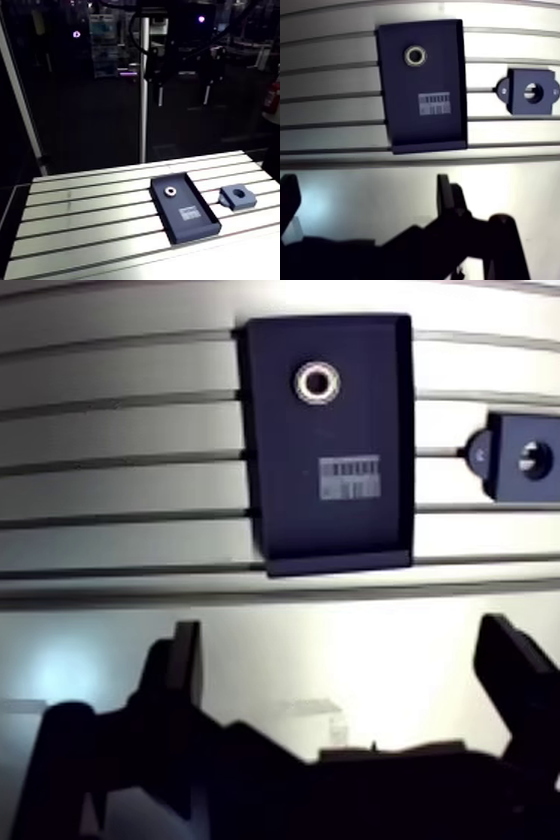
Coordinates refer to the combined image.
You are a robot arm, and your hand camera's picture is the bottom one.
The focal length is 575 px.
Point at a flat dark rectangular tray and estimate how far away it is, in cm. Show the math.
Position in the image: (284, 474)
Endpoints: (321, 313), (335, 573)
Apparent size = √((335 - 321)² + (573 - 313)²) = 260 px
Real size ≈ 21.1 cm
Depth = focal length · real size / apparent size = 575 · 21.1 / 260 = 46.7 cm
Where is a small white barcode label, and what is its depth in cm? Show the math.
Position in the image: (350, 475)
Endpoints: (319, 479), (381, 476)
Apparent size = √((381 - 319)² + (479 - 476)²) = 62 px
Real size ≈ 5.2 cm
Depth = focal length · real size / apparent size = 575 · 5.2 / 62 = 48.2 cm
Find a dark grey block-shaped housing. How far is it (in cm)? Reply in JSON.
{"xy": [504, 479], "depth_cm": 44.3}
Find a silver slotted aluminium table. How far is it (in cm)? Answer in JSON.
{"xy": [60, 519], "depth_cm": 49.1}
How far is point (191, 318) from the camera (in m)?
0.419
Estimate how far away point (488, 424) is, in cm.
44.8
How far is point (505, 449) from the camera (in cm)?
43.3
